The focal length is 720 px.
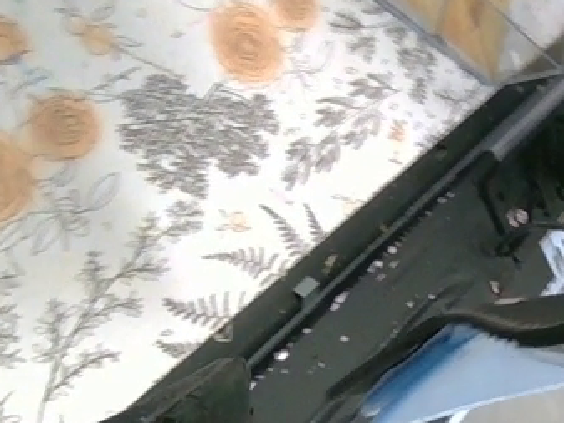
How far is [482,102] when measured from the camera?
19.88 inches

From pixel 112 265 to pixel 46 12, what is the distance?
0.109 metres

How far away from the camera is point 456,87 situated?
0.489m

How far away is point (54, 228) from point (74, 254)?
0.54 inches

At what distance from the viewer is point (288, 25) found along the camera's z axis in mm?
410

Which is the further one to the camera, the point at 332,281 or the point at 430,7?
the point at 430,7

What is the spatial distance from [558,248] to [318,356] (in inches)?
9.66

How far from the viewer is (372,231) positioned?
17.28 inches

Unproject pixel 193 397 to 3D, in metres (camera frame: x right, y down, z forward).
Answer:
(-0.014, 0.031, 0.123)

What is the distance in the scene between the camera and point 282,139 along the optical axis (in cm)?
40.2

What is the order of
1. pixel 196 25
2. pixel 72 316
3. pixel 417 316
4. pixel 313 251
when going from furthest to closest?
pixel 417 316 > pixel 313 251 > pixel 196 25 > pixel 72 316

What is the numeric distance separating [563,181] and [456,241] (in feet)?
0.374

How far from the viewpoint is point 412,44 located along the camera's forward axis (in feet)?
1.533

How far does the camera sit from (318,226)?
409 millimetres

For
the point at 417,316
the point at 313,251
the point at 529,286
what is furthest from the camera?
the point at 529,286

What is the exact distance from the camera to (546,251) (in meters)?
0.530

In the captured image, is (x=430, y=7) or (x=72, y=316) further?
(x=430, y=7)

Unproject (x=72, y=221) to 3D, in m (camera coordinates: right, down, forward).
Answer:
(-0.086, 0.005, 0.336)

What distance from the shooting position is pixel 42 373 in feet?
1.059

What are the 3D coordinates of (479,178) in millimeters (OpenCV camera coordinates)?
(138, -24, 492)

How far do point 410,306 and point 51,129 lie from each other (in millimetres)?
225

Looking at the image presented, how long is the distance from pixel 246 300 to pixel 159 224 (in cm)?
5.9

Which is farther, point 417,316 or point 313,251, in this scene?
point 417,316
